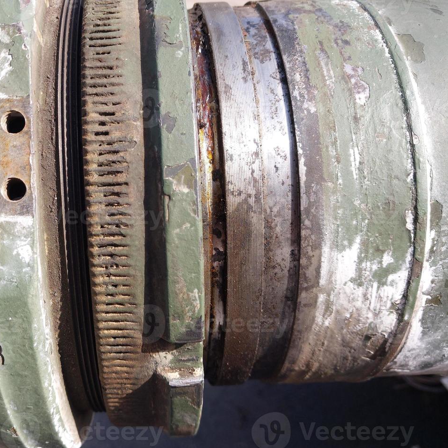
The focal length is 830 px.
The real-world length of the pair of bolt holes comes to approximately 6.0 centimeters.
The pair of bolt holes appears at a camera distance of 54.9 centimeters.
